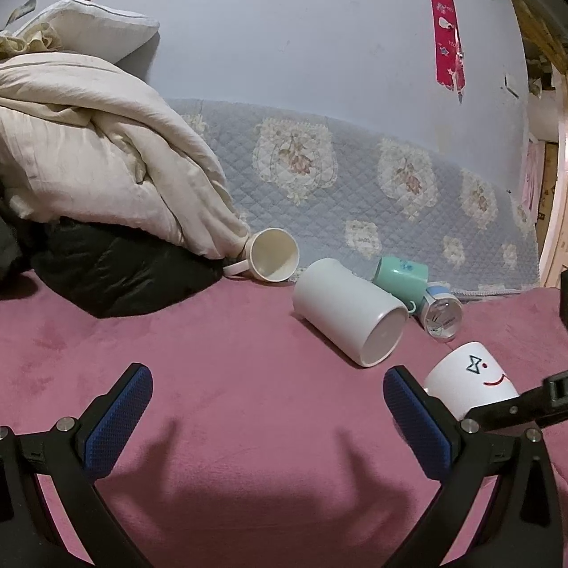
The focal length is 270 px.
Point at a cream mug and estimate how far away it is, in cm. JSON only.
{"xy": [271, 257], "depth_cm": 43.2}
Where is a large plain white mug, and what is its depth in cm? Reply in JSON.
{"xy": [349, 311], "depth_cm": 25.3}
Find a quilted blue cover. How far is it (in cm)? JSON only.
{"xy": [356, 167], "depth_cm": 56.9}
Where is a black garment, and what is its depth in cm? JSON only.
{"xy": [120, 270], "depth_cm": 26.3}
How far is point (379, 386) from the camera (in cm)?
23.2
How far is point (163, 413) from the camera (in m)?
0.16
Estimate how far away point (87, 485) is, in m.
0.04
